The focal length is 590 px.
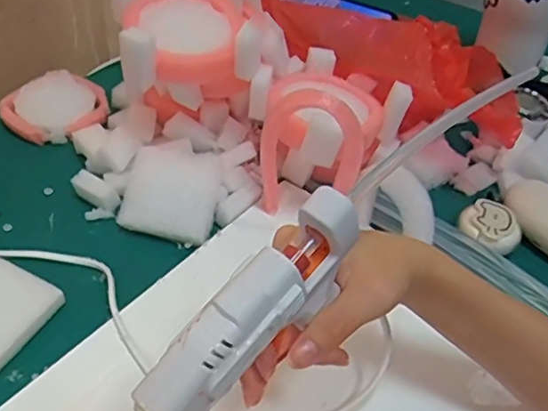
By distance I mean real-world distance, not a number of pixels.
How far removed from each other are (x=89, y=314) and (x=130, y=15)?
243 millimetres

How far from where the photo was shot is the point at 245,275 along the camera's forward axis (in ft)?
0.777

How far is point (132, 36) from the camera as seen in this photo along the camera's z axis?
0.443 m

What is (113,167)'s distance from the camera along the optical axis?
0.526 meters

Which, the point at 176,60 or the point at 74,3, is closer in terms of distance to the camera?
the point at 176,60

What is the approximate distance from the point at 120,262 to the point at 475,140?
1.235 feet

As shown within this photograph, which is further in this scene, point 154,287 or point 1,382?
point 154,287

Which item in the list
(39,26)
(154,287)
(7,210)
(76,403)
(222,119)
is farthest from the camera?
(39,26)

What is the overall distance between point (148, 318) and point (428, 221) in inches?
9.00

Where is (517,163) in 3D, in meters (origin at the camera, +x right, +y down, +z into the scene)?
(0.228, -0.040, 0.561)

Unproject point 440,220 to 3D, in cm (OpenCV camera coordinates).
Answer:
(14.2, 1.2, 50.9)

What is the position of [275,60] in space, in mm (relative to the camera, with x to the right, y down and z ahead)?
(1, -128, 516)

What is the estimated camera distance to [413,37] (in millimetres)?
554

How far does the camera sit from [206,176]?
19.58 inches

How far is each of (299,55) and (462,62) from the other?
15.8cm

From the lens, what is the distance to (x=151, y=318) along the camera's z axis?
0.420 m

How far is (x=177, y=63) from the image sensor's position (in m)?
0.469

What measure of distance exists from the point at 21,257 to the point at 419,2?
69.1 centimetres

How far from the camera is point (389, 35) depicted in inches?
22.45

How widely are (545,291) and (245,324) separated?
0.328 m

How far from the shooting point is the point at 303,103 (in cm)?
43.0

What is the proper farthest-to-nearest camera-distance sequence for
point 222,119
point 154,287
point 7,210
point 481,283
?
point 222,119 > point 7,210 > point 154,287 > point 481,283

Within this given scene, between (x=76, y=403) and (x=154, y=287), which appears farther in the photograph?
(x=154, y=287)
